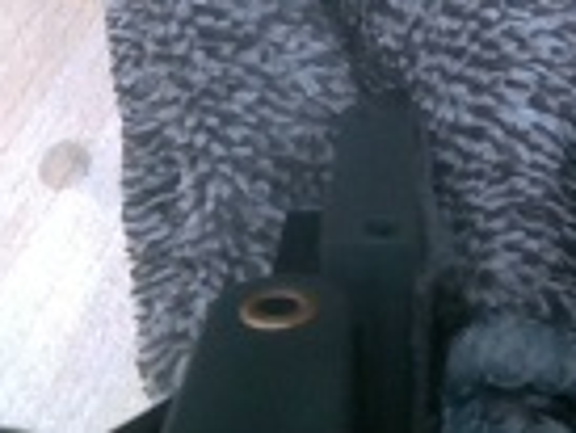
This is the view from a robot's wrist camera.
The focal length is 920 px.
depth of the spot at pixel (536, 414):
88 mm
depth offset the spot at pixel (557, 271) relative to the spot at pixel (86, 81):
-27 mm
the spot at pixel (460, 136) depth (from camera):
102 mm
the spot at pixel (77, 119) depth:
123 mm
